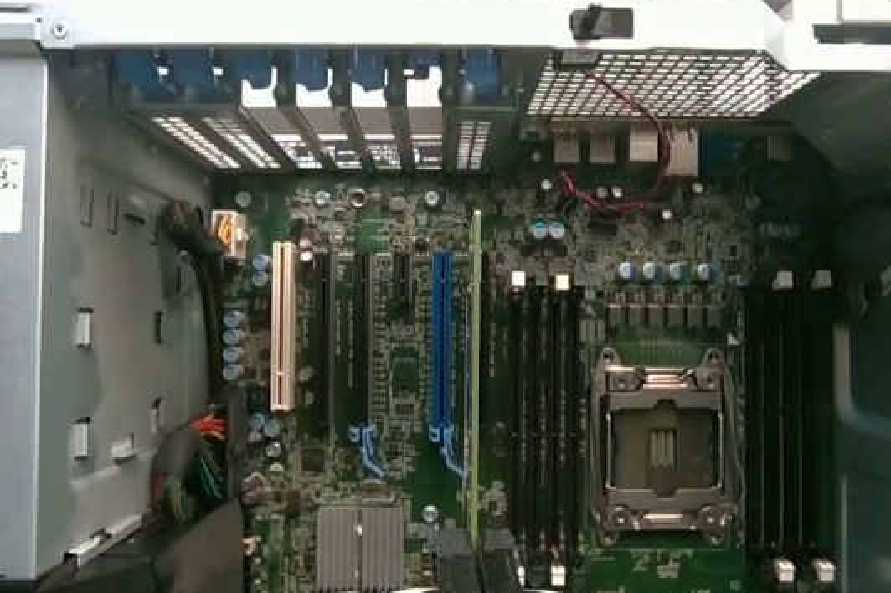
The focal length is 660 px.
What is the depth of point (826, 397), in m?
0.347
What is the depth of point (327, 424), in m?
0.339
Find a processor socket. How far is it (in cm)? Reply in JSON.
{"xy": [660, 459], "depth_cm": 34.5}
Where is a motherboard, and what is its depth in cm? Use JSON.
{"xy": [578, 364], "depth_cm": 34.7}
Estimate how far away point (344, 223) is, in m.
0.352
